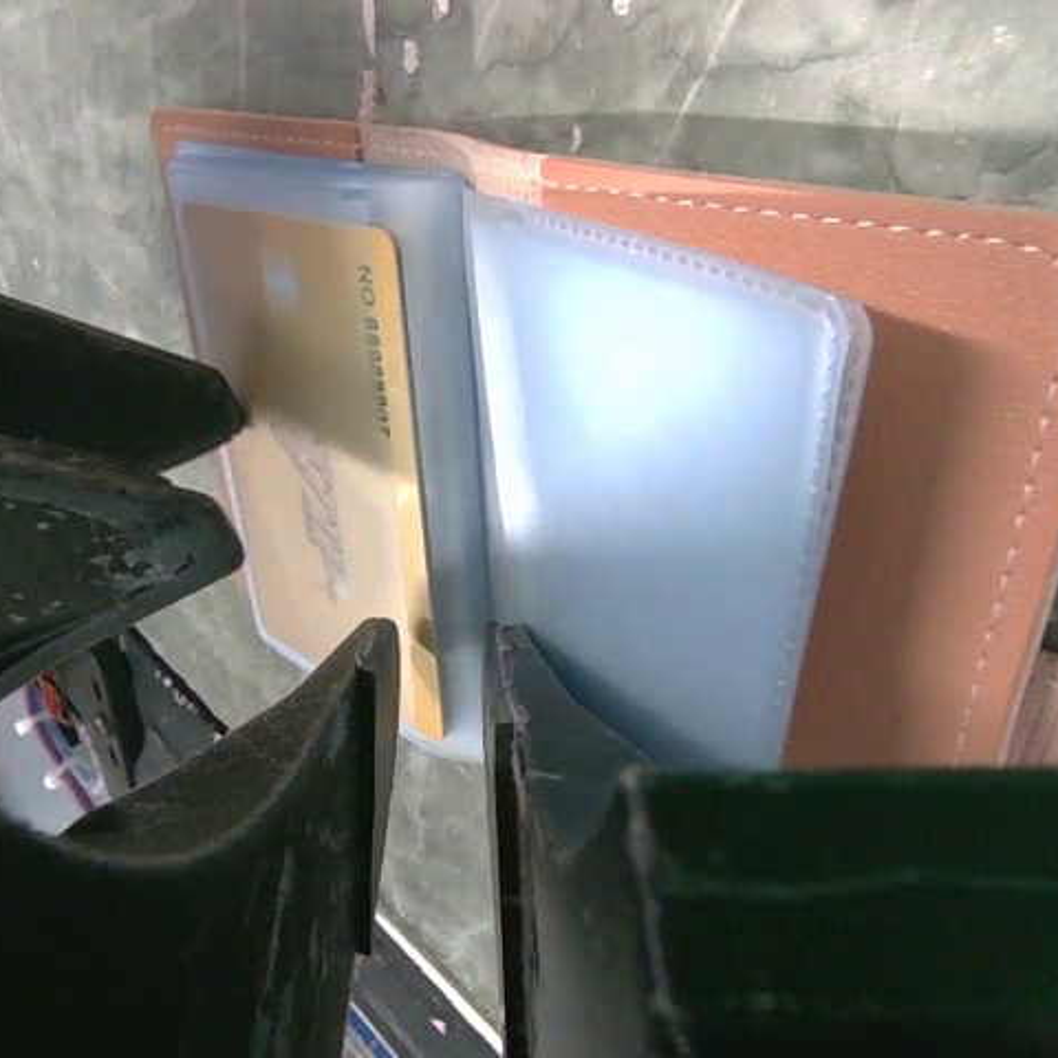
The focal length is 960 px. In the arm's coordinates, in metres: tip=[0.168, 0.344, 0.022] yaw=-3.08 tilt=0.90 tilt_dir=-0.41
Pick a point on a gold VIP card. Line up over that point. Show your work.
Gold VIP card: pixel (294, 281)
Spot straight below the gripper: (441, 644)
Error right in the image ~ -0.029 m
Error up in the image ~ 0.052 m
Image right, in the arm's axes = (cos(yaw), sin(yaw)) = (cos(-3.08), sin(-3.08)) = (-0.998, -0.062)
Image up, in the arm's axes = (-sin(yaw), cos(yaw)) = (0.062, -0.998)
Move = error right * image right + error up * image up = -0.029 * (-0.998, -0.062) + 0.052 * (0.062, -0.998) = (0.032, -0.050) m
Target = tip + move = (0.168, 0.344) + (0.032, -0.050) = (0.200, 0.294) m
Length of the move = sqrt(0.032**2 + (-0.050)**2) = 0.059 m
Lined up already (within 0.02 m)? 0.059 >= 0.02, so no
